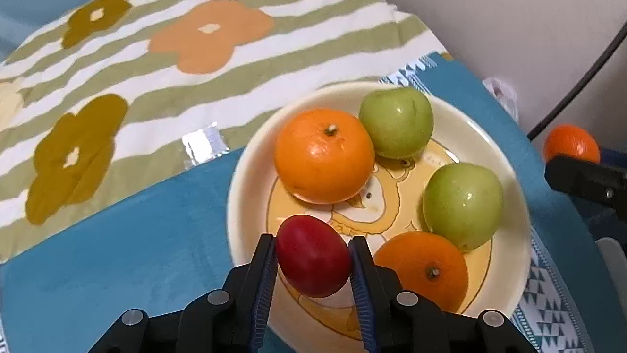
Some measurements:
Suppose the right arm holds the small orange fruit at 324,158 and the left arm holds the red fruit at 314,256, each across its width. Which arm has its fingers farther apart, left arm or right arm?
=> right arm
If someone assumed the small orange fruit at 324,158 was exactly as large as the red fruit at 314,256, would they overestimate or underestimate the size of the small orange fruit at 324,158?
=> underestimate
